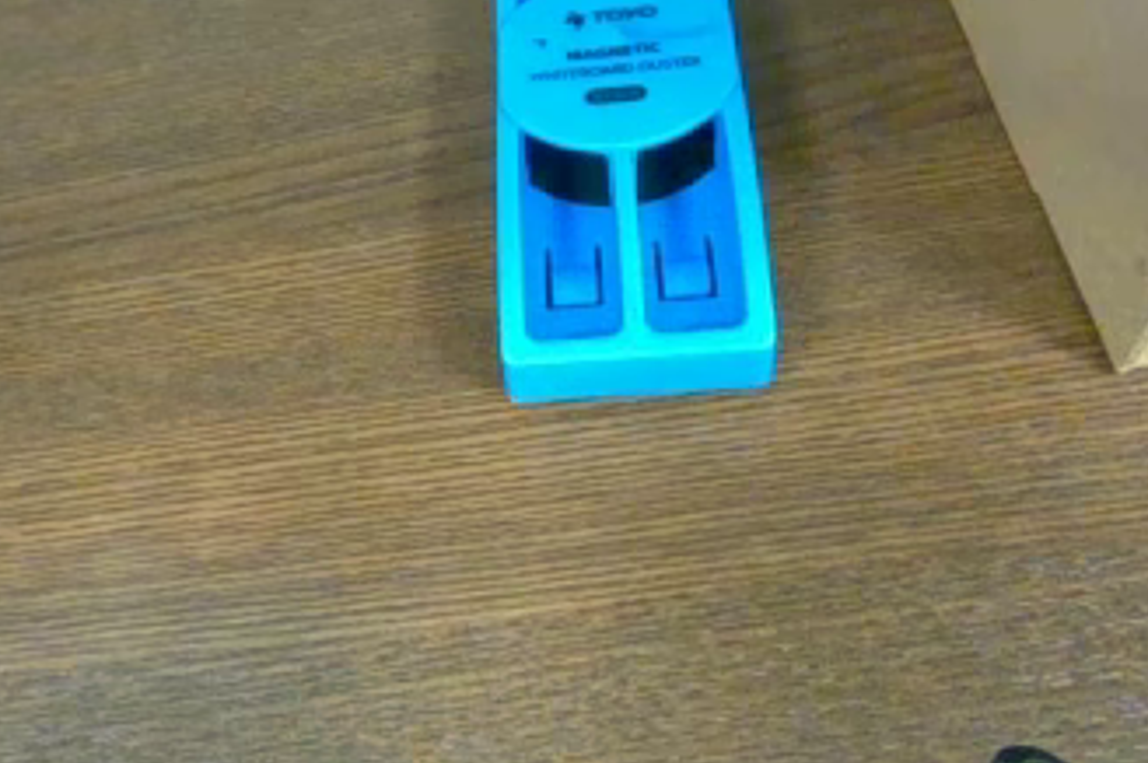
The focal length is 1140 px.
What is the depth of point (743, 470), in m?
0.219
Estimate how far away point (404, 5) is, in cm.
30.1
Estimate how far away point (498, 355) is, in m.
0.241
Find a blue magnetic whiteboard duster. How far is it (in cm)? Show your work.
Location: (635, 246)
Opposite edges: (500, 146), (751, 127)
Span in the image = √((751 - 500)² + (146 - 127)²) = 252 px
True span ≈ 5.1 cm
Distance from the camera = focal length · true span / span in the image = 1140 · 5.1 / 252 = 23.1 cm
